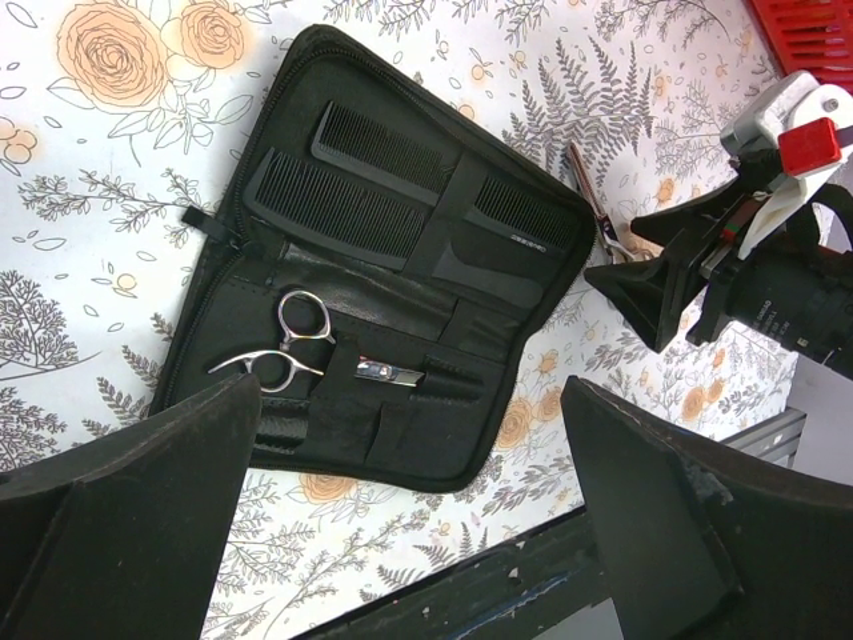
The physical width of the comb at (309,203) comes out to 3.4 cm.
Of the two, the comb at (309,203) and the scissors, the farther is the scissors.
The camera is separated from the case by 29.5 cm.
